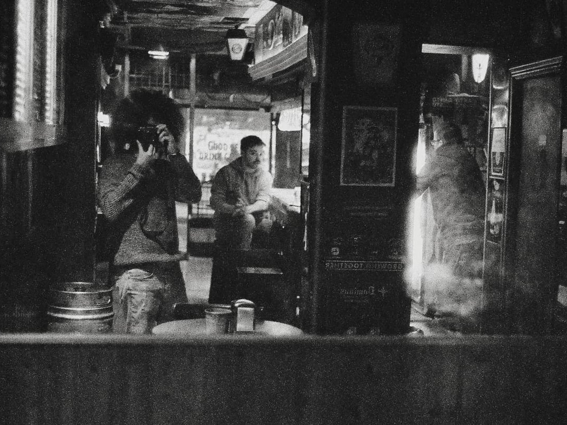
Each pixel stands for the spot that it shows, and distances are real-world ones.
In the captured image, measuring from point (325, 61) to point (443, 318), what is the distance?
4923 millimetres

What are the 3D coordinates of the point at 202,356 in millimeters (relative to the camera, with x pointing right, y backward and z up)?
(-345, -3110, -614)

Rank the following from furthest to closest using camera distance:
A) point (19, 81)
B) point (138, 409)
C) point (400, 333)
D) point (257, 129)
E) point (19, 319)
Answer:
point (257, 129)
point (400, 333)
point (19, 319)
point (19, 81)
point (138, 409)

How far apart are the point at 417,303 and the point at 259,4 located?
4.63 metres

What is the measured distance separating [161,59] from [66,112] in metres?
9.37

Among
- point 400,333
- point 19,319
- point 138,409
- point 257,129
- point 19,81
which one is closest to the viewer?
point 138,409

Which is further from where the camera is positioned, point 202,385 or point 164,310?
point 164,310

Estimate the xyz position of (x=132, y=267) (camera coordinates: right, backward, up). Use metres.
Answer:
(-1.21, -5.85, -0.44)

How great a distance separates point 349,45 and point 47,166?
2.98 metres

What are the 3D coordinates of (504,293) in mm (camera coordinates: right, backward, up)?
(1974, -6484, -725)

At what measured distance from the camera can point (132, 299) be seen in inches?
229

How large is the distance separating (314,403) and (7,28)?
7.19ft

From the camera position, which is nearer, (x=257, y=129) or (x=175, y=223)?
(x=175, y=223)

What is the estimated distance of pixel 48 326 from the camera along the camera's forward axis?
4902 mm

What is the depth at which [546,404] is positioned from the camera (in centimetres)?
332

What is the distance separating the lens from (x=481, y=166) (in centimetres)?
954

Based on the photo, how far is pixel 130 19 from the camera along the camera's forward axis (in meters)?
11.3

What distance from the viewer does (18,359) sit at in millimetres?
2983

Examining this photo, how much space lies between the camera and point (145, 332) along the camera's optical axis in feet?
18.7

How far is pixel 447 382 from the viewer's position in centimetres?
326

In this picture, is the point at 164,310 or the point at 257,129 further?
the point at 257,129

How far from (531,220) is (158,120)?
327cm

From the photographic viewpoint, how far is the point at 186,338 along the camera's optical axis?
3.10m
